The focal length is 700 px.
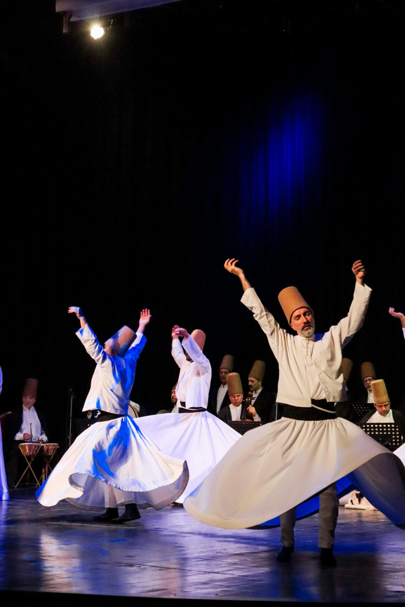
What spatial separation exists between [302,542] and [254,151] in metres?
7.13

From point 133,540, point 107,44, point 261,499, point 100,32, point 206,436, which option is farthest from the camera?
point 107,44

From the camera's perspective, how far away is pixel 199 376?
24.2ft

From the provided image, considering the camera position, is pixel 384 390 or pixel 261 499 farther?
pixel 384 390

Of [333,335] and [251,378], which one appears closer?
[333,335]

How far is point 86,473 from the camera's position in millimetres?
5273

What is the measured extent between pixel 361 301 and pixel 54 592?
231 centimetres

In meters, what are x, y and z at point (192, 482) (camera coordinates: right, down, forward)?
(-0.09, 1.71, 6.70)

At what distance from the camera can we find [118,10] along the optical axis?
8555mm

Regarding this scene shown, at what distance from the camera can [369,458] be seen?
3.69 metres

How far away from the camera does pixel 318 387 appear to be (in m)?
4.05

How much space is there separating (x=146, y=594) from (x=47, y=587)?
450mm

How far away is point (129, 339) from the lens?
20.1 ft

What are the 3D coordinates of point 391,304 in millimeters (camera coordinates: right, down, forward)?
(2453, 8, 9102)

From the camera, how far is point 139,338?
20.6ft

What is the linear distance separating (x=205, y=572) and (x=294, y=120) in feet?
26.0

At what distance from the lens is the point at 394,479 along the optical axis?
12.8ft

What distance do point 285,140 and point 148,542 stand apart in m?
7.17

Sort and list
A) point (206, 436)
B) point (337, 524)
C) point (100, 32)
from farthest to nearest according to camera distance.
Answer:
point (100, 32) > point (206, 436) > point (337, 524)

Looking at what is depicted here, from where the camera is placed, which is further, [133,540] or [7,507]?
[7,507]

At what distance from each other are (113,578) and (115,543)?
118 cm

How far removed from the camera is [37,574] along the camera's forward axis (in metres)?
3.36

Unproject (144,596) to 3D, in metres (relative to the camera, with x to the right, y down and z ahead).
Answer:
(-0.24, 1.22, 2.92)
